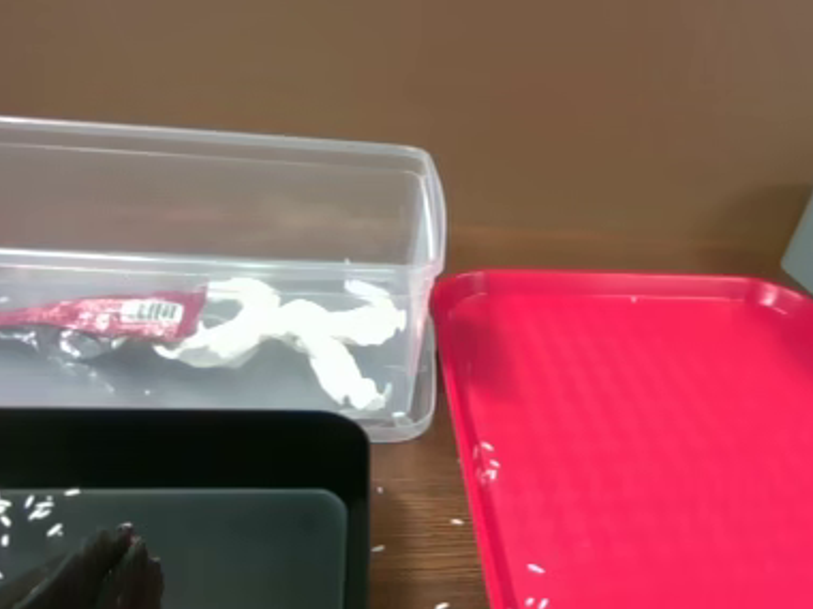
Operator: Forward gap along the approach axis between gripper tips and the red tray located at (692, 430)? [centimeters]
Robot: 26.0
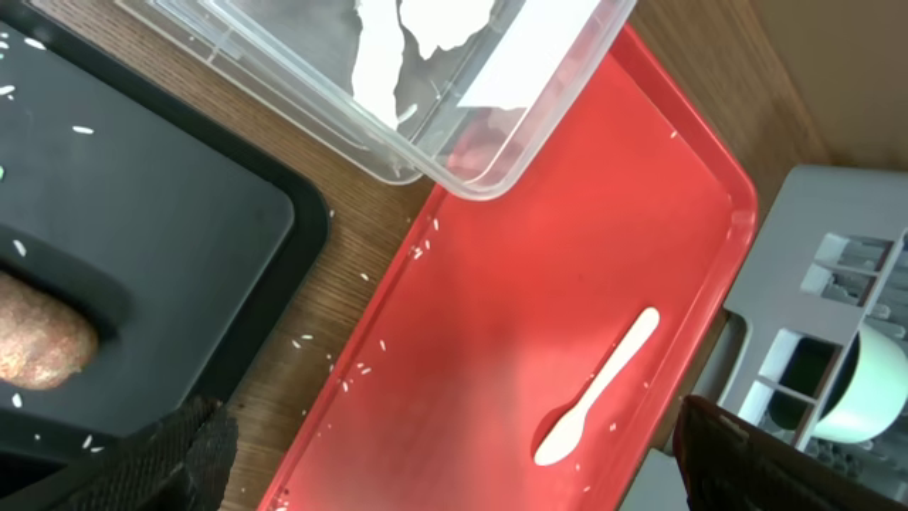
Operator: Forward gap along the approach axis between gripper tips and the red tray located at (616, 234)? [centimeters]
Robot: 25.4
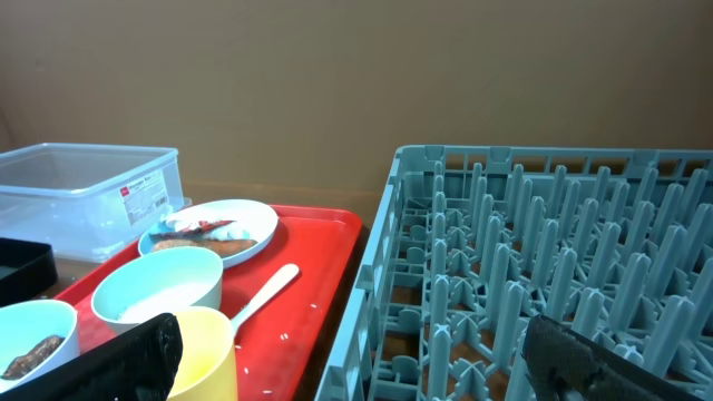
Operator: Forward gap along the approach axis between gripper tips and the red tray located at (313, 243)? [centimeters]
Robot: 35.4
